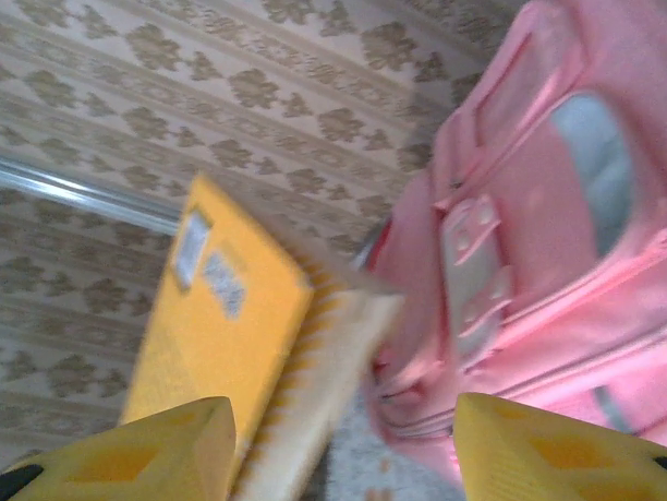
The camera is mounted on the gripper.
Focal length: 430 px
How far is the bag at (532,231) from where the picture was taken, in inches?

Around 9 inches

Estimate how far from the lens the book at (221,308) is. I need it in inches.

Around 7 inches

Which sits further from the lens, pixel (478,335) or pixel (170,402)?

Pixel (478,335)

